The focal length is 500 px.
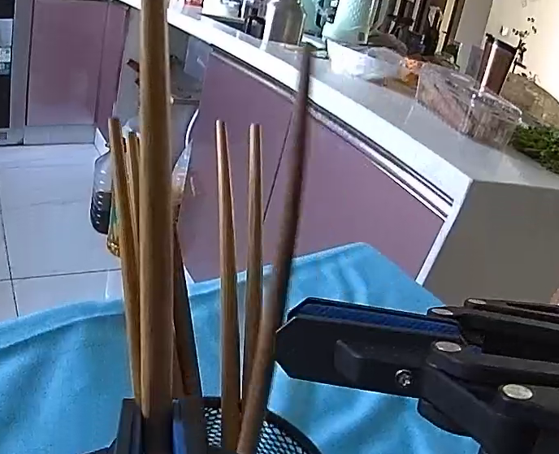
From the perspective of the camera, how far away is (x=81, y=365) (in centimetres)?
29.2

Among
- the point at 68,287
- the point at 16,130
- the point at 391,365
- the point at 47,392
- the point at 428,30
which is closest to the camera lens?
the point at 391,365

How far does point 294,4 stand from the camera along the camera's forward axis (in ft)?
4.064

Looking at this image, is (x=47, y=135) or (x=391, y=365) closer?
(x=391, y=365)

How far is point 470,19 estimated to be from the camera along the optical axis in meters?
4.165

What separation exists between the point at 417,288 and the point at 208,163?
36.55 inches

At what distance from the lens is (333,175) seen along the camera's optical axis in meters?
0.886

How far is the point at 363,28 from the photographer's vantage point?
140.9cm

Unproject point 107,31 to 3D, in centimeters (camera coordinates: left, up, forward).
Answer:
(71.4, 89.4, 202.4)

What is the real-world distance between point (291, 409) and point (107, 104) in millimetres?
2089

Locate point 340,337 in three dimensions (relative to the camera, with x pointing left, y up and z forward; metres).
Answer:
(-0.017, -0.030, 0.136)

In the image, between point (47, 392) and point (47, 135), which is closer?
point (47, 392)

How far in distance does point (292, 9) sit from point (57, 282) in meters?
1.051

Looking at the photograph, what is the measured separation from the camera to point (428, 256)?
0.706m

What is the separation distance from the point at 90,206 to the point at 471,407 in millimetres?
1750

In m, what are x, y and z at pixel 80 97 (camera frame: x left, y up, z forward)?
(0.895, 0.630, 2.160)

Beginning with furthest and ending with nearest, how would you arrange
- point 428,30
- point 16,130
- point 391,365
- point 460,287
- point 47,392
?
point 428,30, point 16,130, point 460,287, point 47,392, point 391,365

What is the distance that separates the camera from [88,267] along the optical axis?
151.9 cm

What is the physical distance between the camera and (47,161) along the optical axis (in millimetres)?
2048

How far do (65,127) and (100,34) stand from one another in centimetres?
48.6

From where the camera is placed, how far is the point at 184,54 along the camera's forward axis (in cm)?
151.9

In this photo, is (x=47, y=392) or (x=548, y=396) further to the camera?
(x=47, y=392)
